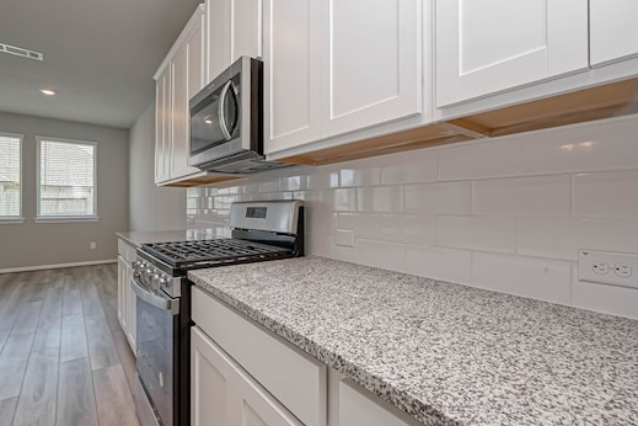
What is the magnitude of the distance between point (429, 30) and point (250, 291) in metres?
0.83

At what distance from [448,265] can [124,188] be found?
22.4 feet

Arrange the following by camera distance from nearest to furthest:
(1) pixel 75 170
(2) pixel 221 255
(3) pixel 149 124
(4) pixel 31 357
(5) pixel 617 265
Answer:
1. (5) pixel 617 265
2. (2) pixel 221 255
3. (4) pixel 31 357
4. (3) pixel 149 124
5. (1) pixel 75 170

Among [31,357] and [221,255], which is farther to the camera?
[31,357]

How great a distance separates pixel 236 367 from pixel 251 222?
3.39 feet

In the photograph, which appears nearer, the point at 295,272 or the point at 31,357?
the point at 295,272

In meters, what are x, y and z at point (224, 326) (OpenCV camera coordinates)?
(-0.28, 0.34, 1.01)

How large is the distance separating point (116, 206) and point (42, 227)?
3.73 feet

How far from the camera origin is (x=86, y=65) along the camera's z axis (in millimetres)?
3454

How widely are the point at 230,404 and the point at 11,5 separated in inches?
126

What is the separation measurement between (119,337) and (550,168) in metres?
3.36

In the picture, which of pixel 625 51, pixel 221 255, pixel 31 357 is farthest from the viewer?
pixel 31 357

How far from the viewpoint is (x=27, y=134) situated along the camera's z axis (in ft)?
17.9

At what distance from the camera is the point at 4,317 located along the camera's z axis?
3439 millimetres

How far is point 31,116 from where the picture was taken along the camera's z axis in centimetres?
547

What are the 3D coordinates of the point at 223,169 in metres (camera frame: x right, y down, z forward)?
(-0.54, -0.25, 1.87)

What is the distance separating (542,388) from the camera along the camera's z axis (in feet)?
1.53

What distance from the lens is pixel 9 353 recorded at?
8.65ft

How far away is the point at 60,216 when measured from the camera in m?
5.87

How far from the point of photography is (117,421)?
1.86m

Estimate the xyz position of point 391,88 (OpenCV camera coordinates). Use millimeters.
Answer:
(187, -322, 851)

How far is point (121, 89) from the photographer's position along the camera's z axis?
417cm

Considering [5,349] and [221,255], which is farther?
[5,349]
